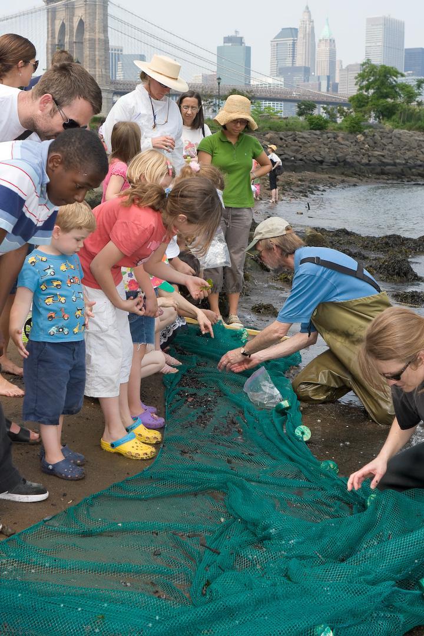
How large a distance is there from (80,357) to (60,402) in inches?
9.5

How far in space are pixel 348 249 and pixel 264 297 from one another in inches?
192

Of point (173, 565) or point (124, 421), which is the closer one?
point (173, 565)

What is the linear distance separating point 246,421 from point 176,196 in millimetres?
1398

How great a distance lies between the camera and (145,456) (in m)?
3.36

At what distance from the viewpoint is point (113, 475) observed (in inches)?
127

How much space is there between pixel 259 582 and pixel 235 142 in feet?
14.9

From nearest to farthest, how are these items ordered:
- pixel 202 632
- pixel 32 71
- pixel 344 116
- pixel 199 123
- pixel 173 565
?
pixel 202 632 < pixel 173 565 < pixel 32 71 < pixel 199 123 < pixel 344 116

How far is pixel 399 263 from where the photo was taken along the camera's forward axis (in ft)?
32.4

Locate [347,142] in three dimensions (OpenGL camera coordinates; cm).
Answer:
(857, 1115, -4088)

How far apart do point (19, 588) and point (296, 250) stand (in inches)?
102

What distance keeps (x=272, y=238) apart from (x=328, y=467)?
1.49 m

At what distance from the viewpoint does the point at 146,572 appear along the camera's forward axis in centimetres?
239

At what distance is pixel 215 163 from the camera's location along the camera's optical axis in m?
5.91

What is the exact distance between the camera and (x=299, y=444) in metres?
3.45

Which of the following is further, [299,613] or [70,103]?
[70,103]

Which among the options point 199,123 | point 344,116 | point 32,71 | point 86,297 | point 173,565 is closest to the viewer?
point 173,565

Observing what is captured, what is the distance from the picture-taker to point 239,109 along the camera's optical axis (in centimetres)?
579

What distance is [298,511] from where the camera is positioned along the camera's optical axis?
2.88 metres

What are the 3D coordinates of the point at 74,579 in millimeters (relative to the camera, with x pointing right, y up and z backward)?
(-500, -950, -2344)

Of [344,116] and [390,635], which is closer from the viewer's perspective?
[390,635]

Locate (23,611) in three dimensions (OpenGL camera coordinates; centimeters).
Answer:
(-62, -96, -211)

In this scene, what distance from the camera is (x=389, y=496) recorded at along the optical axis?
267 centimetres
